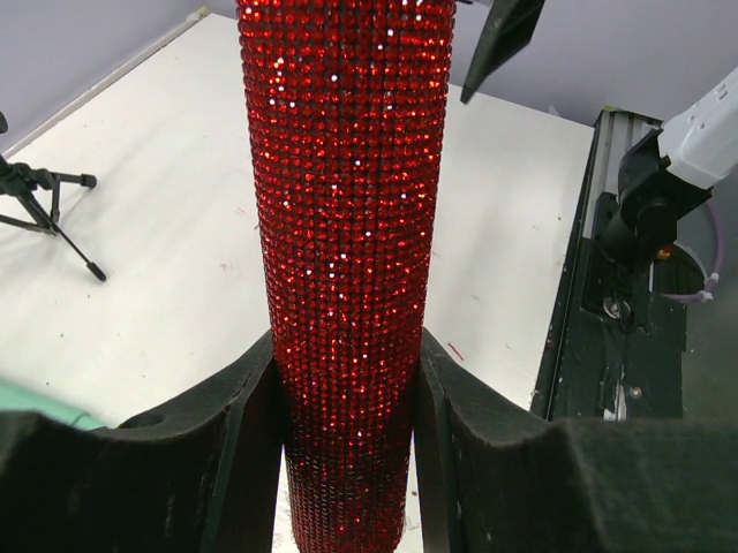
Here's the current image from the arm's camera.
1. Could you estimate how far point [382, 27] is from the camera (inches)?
2.7 inches
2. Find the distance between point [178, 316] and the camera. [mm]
470 millimeters
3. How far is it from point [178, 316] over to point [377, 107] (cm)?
44.9 centimeters
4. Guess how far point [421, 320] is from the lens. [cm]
11.0 centimeters
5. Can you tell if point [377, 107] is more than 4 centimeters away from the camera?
Yes
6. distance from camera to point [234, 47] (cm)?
76.6 centimeters
